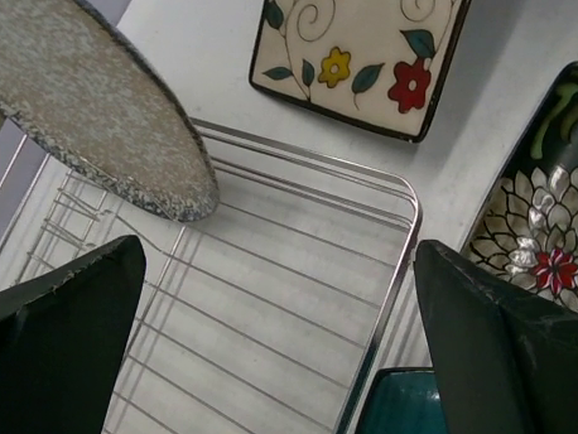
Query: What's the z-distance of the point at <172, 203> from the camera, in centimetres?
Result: 43.3 cm
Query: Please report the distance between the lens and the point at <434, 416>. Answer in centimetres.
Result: 32.0 cm
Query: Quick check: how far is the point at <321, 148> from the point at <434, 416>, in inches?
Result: 9.0 in
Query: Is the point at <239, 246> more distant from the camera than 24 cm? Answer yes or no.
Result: Yes
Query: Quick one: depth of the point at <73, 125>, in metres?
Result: 0.419 m
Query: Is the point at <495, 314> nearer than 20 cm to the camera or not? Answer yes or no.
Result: Yes
